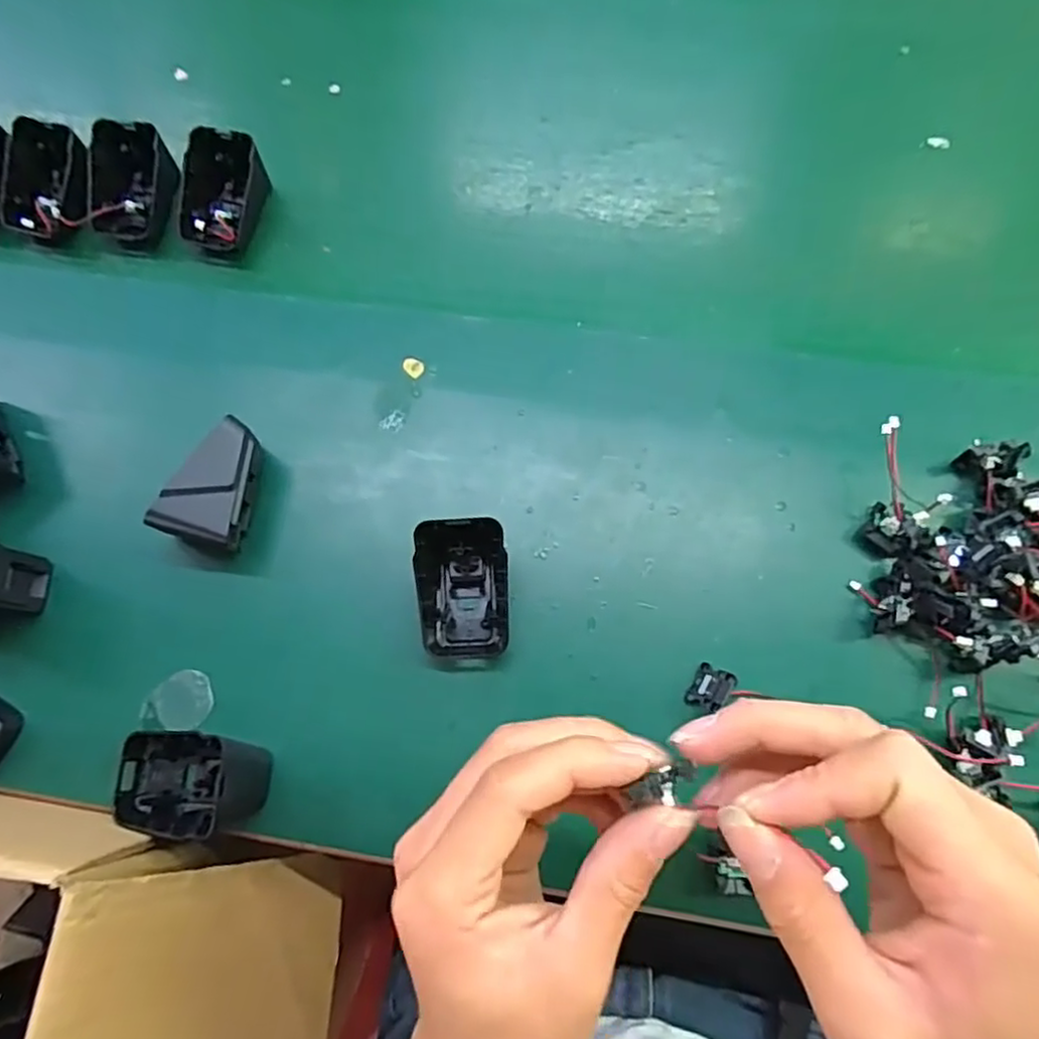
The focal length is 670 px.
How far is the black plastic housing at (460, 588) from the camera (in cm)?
33.2
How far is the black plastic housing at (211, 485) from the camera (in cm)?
35.3
